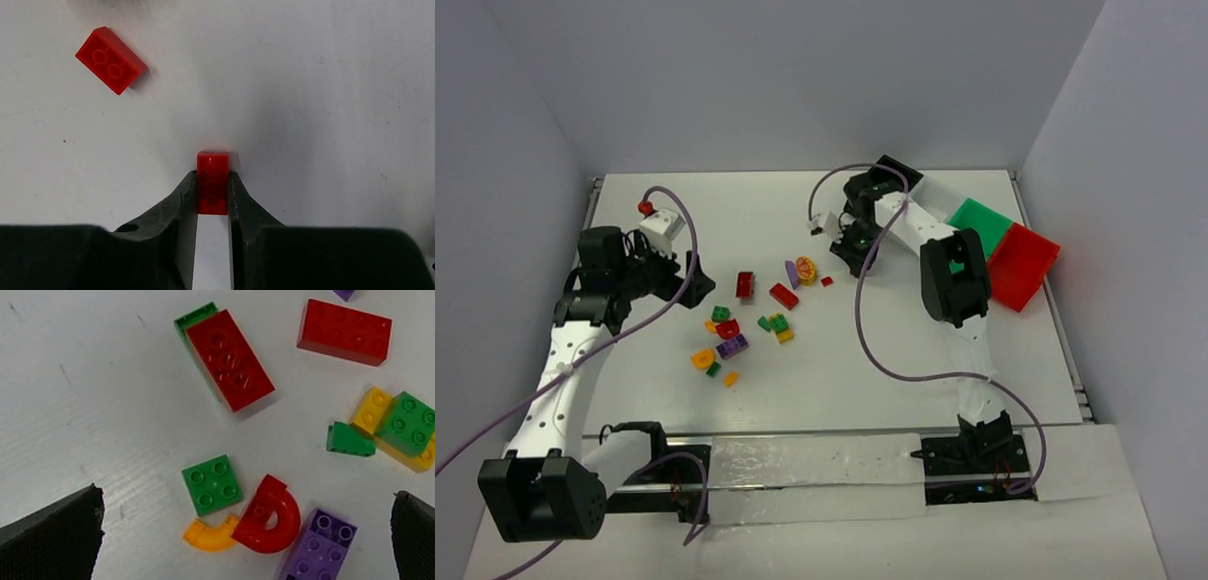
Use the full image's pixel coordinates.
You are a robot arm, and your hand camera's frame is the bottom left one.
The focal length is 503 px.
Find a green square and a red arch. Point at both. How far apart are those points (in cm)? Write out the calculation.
Green square: at (211, 483), depth: about 32.6 cm
Red arch: at (269, 514), depth: about 33.1 cm
Difference across the image: about 4.3 cm
Depth difference = 33.1 - 32.6 = 0.5 cm
Distance = sqrt(difference across the image^2 + depth difference^2) = sqrt(4.3^2 + 0.5^2) = 4.3 cm
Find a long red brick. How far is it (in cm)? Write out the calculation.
Location: (231, 358)
Opposite edges: (204, 320), (253, 402)
Size in pixels = sqrt((253 - 204)^2 + (402 - 320)^2) = 96 px
Actual size: about 6.4 cm
Distance = focal length * actual size / size in pixels = 503 * 6.4 / 96 = 33.5 cm
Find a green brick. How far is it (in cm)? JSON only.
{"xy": [409, 422], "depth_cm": 33.4}
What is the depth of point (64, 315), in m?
0.348
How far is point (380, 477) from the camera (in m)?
0.363
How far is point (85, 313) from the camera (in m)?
0.350
